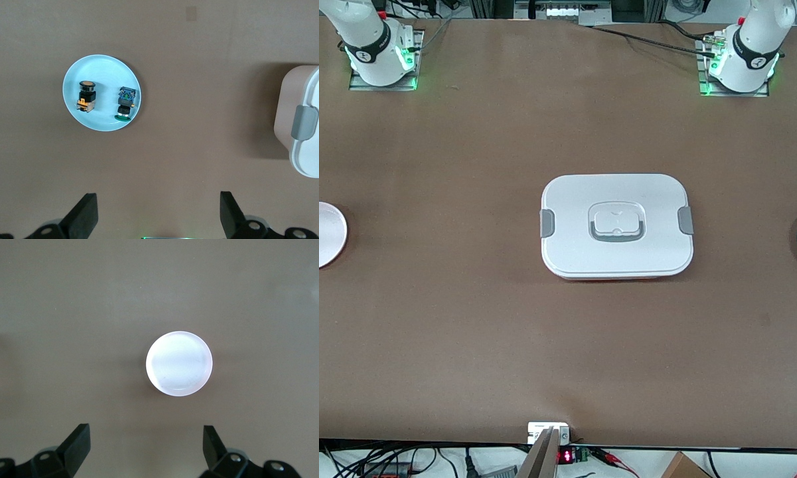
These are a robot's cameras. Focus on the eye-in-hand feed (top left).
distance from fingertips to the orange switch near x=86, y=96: 37.5 cm
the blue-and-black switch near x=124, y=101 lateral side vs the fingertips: Left
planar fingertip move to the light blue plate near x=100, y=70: Left: 16.1 cm, up: 14.5 cm
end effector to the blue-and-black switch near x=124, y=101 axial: 32.8 cm
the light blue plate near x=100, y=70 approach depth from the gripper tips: 34.0 cm
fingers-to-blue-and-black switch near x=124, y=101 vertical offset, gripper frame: Up: 7.1 cm
